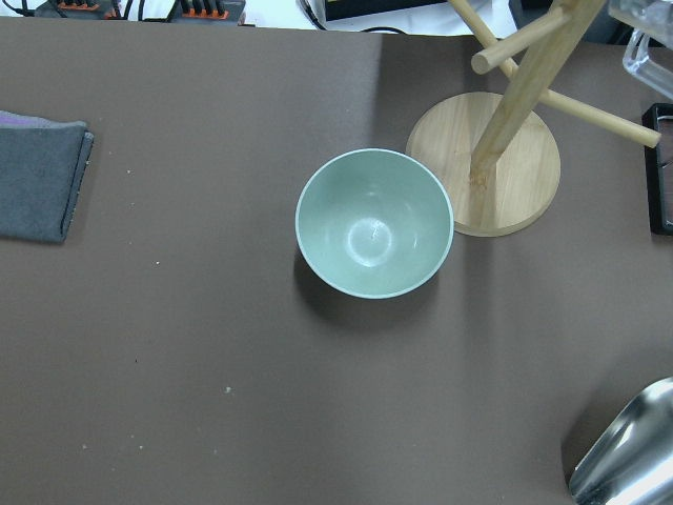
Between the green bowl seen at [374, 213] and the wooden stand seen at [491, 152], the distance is 11.8 centimetres.
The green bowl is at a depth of 46.3 centimetres.
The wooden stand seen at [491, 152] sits 43.4 centimetres from the camera.
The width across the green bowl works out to 13.4 centimetres.
